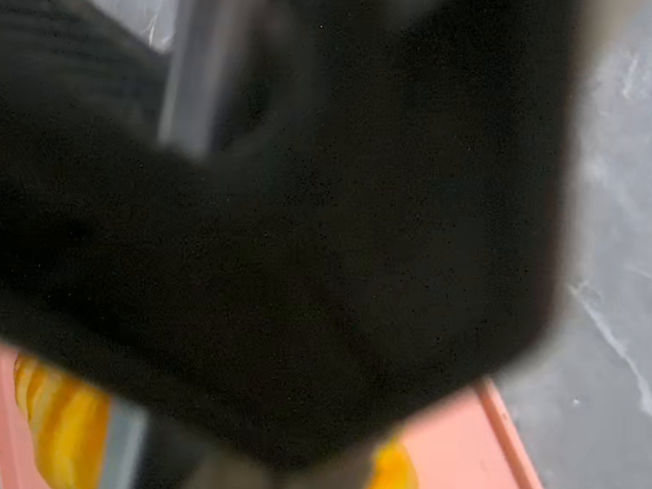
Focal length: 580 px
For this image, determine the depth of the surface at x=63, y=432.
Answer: 24.8 cm
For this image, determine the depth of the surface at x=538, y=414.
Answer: 24.2 cm
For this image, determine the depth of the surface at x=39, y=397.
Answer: 26.1 cm
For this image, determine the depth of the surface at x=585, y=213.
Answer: 24.8 cm
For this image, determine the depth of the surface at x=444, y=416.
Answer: 24.9 cm
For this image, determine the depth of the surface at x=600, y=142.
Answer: 25.0 cm
